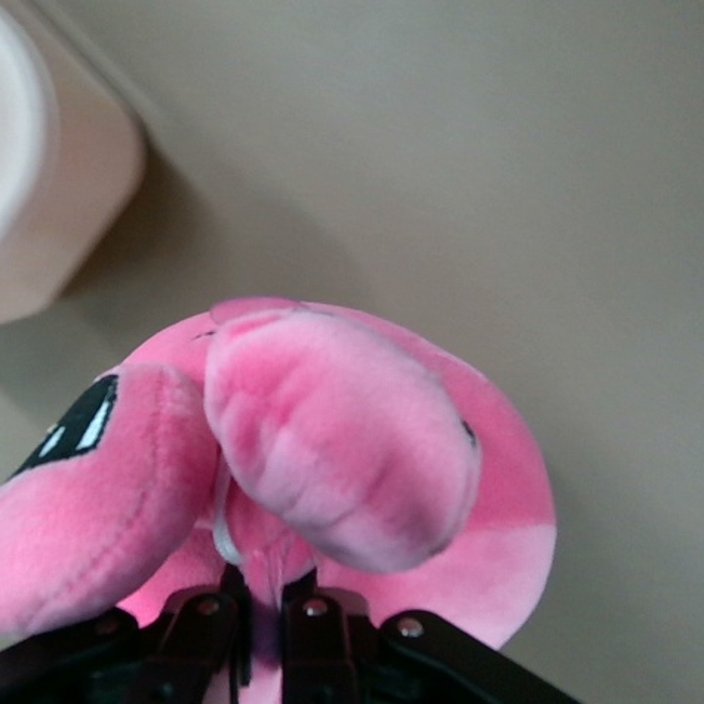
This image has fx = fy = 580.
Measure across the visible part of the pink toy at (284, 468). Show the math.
True size: about 14.0 cm
Edge pixels: (25, 463), (545, 475)
Size in pixels = sqrt((545 - 25)^2 + (475 - 463)^2) = 520 px
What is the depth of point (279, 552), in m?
0.132
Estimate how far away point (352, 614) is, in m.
0.122
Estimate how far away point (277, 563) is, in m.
0.131
